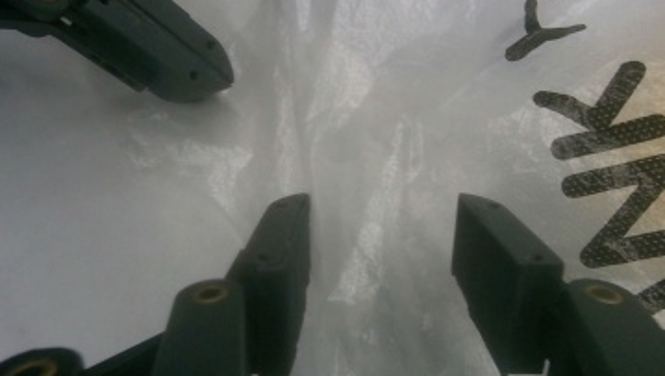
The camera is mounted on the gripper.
What is the true 3D distance from point (595, 17) to point (538, 165)? No need to be exact. Tell me briefly. roughly 7 centimeters
Using depth, how far is point (534, 100) from point (239, 239)? No need to be exact. Tell me briefly. Looks like 11 centimeters.
Report the depth value at point (312, 256). No need to be exact. Answer in a sentence. That's 12 centimeters.
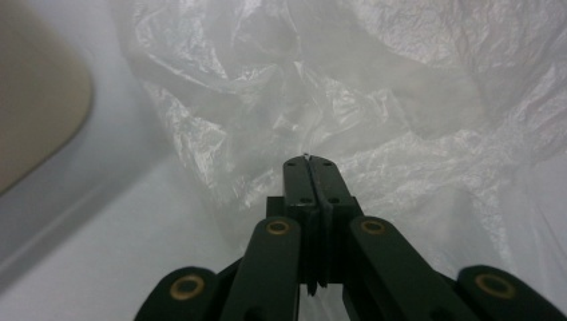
What is the true 3D distance from point (539, 60) to point (72, 135)? No need to be exact. Tell me briefly. roughly 21 centimeters
Using depth, how far is point (199, 147) from point (98, 253)? No need to be exact. Tell me briefly. Looks like 6 centimeters.
Report the depth value at point (98, 253). No need to be exact. Answer in a sentence. That's 11 centimeters.
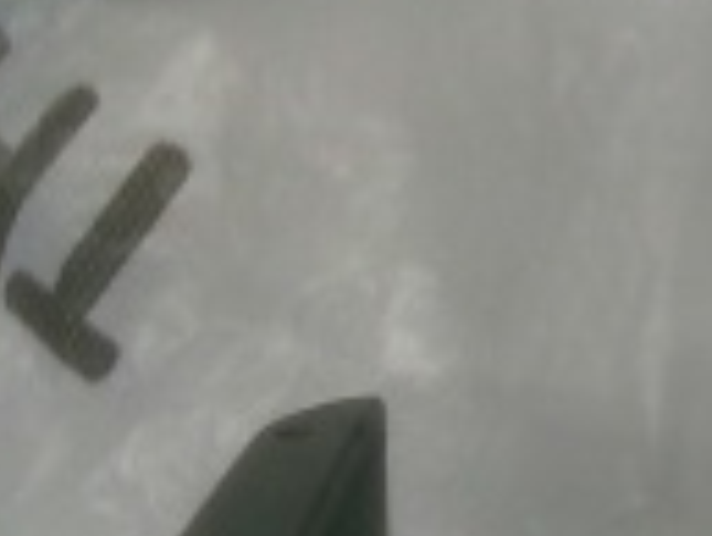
What is the true 3D distance from point (372, 129) to point (344, 533)? No need to be exact. Tell me briefly. roughly 9 centimeters
Using depth, how far is point (449, 69) from point (438, 140)? No need to be exact. Tell me briefly. Looks like 1 centimeter.
Report the depth value at point (295, 24). No need to be exact. Answer in a sentence. That's 18 centimeters.
